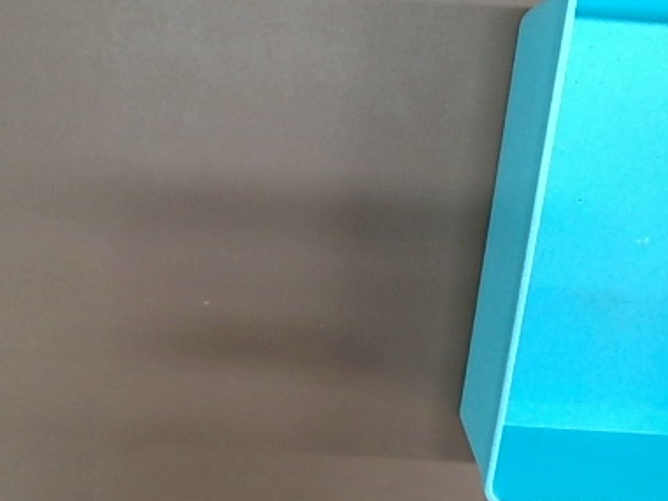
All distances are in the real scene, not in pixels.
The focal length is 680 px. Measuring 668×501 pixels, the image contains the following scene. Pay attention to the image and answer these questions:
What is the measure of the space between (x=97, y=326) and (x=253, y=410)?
135 millimetres

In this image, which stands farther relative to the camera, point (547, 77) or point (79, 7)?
point (79, 7)

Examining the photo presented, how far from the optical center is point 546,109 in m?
0.40

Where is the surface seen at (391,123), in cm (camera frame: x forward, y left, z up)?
(48.1, -3.8, 8.7)

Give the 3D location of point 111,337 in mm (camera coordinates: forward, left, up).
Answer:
(491, 167, -65)

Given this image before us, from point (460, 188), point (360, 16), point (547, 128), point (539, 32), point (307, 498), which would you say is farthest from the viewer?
point (307, 498)

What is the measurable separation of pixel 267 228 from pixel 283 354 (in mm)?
97

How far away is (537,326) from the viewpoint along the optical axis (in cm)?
52.0

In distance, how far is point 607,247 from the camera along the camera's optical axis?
51.2 cm

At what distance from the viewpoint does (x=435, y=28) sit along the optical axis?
0.47m

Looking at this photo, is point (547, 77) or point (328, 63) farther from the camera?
point (328, 63)

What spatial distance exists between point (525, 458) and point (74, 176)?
1.244 ft

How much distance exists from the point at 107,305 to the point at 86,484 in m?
0.15

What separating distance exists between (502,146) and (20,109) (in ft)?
1.09

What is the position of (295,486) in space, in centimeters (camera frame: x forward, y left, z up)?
(53.0, 3.1, -18.9)

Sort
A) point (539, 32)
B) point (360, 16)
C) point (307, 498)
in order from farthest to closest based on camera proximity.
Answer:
1. point (307, 498)
2. point (360, 16)
3. point (539, 32)

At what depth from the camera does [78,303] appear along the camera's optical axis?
1.589 feet

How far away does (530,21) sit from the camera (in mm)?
453

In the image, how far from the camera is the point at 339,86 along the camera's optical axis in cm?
47.2

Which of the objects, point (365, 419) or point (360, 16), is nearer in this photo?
point (360, 16)

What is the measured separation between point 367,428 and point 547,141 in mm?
255

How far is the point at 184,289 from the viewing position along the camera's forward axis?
0.49 meters

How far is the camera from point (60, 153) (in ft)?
1.52
